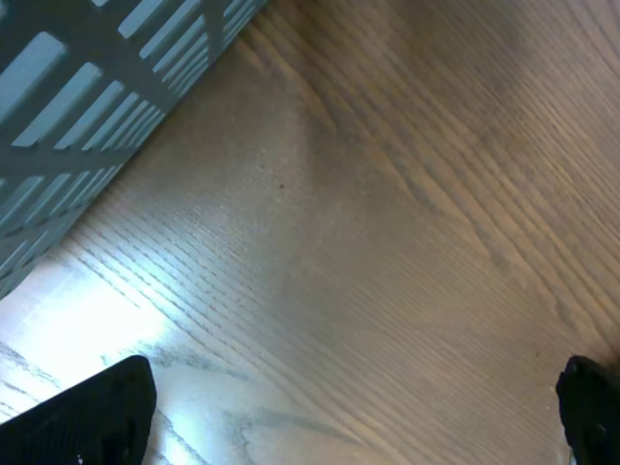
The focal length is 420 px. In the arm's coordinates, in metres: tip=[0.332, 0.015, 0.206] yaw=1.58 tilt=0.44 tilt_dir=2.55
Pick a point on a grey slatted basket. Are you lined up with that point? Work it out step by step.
Grey slatted basket: pixel (67, 72)
Where the gripper would land: (275, 251)
Gap right in the picture ≈ -0.067 m
Gap up in the picture ≈ 0.074 m
Picture right, in the arm's axes = (cos(yaw), sin(yaw)) = (cos(1.58), sin(1.58)) = (-0.009, 1.000)
Picture up, in the arm's axes = (-sin(yaw), cos(yaw)) = (-1.000, -0.009)
Move = gap right * picture right + gap up * picture up = -0.067 * (-0.009, 1.000) + 0.074 * (-1.000, -0.009) = (-0.073, -0.068) m
New position = tip + move = (0.332, 0.015) + (-0.073, -0.068) = (0.259, -0.053) m
Length of the move = sqrt((-0.073)^2 + (-0.068)^2) = 0.100 m
Lined up (within 0.02 m)? 0.100 >= 0.02, so no
